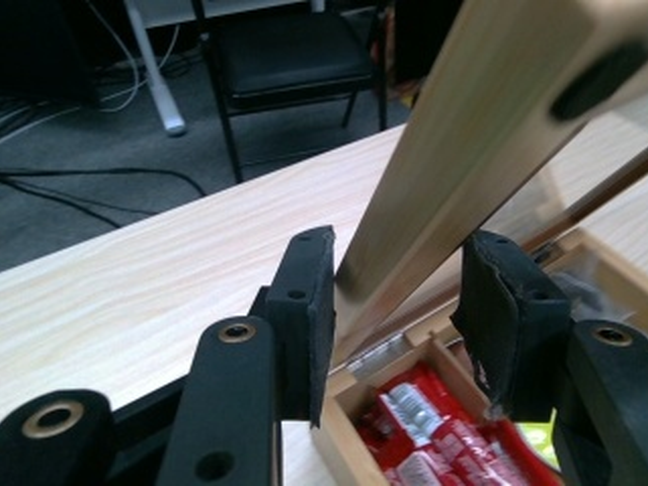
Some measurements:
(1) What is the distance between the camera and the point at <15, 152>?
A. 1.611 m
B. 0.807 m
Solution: A
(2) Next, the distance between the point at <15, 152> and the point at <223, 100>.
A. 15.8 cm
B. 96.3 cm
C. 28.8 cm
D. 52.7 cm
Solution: B
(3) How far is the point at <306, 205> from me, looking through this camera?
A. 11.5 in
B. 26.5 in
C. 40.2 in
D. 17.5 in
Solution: D
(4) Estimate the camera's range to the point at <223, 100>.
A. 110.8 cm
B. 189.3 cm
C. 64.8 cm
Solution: A
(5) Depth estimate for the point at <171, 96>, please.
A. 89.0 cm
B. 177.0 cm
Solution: B
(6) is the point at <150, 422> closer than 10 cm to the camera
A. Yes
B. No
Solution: A
